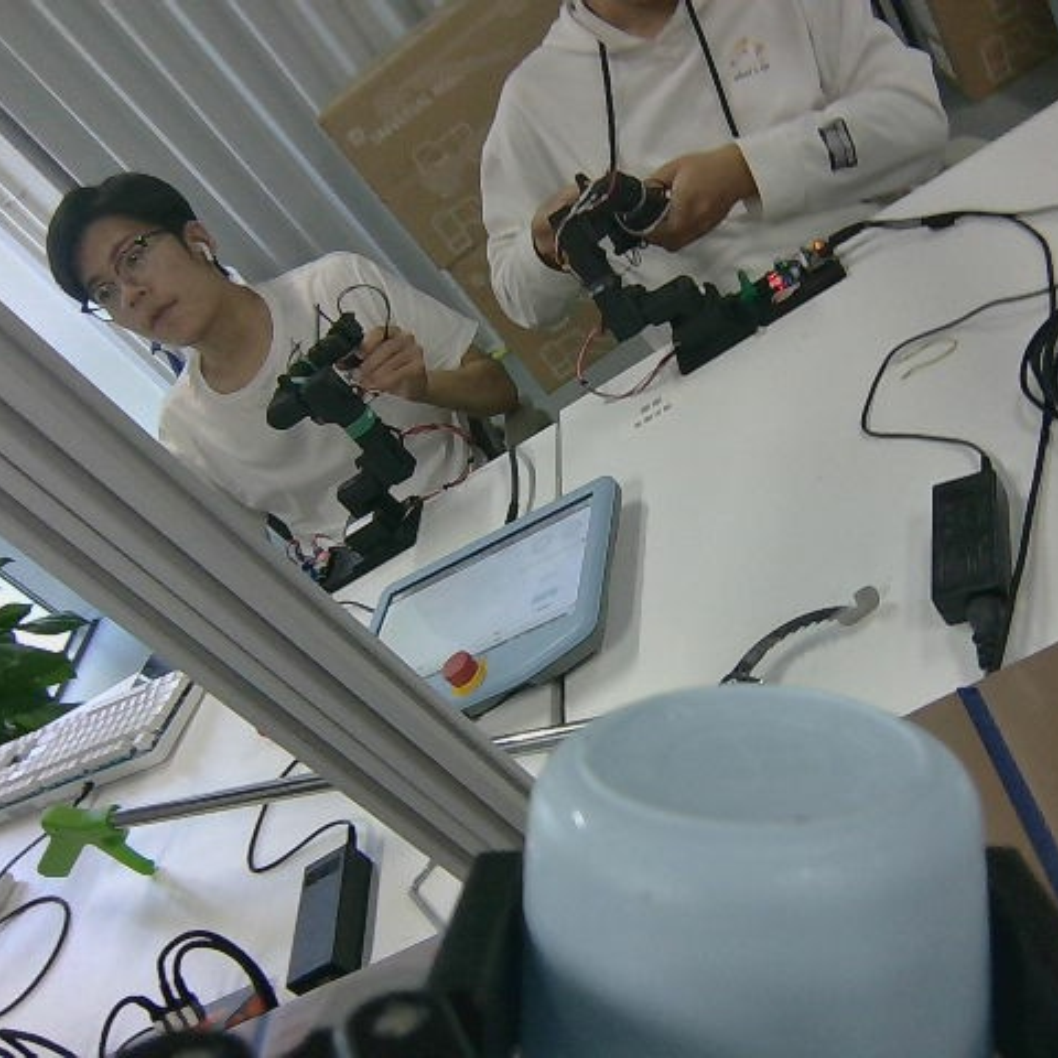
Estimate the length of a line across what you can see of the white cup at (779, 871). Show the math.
Physical span ≈ 5.5 cm
Edge pixels: (525, 871), (984, 871)
Span in the image = 984 - 525 = 459 px
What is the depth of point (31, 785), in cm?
120.8
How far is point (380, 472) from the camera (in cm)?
114.6
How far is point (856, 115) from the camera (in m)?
1.249
